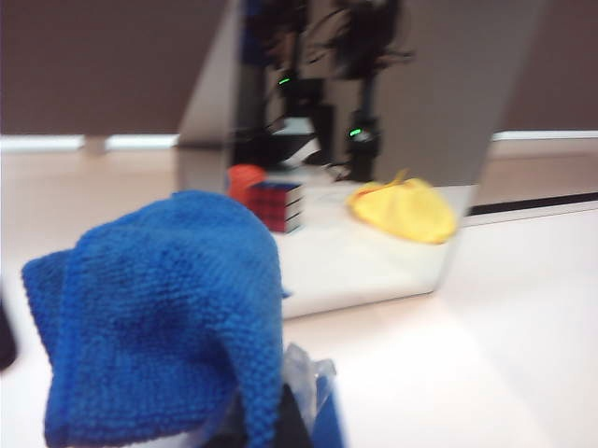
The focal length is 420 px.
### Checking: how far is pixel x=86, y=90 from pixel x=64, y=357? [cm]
It comes to 30.2 centimetres.

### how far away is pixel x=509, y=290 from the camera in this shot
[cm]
It's about 39.7 centimetres away.

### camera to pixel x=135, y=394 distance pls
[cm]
It's roughly 10.4 centimetres from the lens.

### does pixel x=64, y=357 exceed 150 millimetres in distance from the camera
No.

